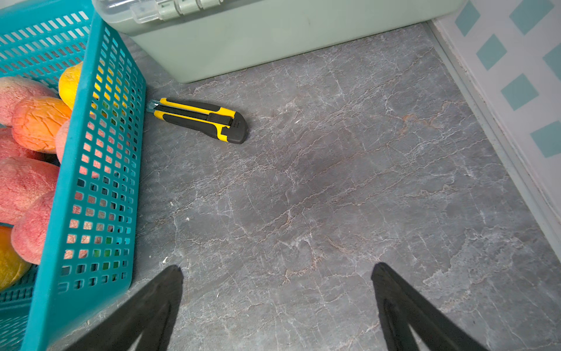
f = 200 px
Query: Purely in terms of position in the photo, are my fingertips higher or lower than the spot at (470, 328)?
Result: The fingertips are higher in the photo.
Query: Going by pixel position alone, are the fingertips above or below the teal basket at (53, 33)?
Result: In the image, the fingertips are below the teal basket at (53, 33).
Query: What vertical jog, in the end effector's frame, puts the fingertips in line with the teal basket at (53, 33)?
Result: Shift 12.2 cm up.
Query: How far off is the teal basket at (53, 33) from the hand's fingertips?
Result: It's 39.2 cm.
